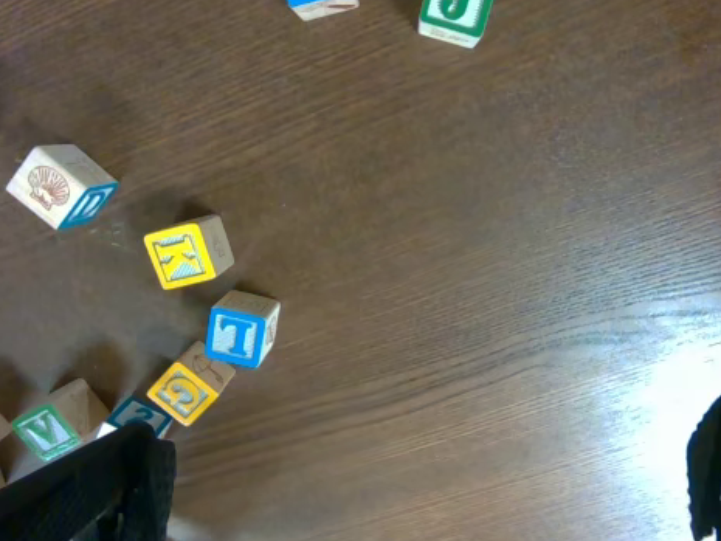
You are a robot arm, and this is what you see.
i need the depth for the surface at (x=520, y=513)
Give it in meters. 0.331 m
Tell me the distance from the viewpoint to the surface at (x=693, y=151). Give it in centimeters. 25.9 cm
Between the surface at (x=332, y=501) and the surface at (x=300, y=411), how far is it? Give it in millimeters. 71 mm
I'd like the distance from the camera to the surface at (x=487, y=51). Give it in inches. 10.2 in
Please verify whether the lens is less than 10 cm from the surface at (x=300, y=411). nope
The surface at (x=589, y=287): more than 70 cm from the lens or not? nope
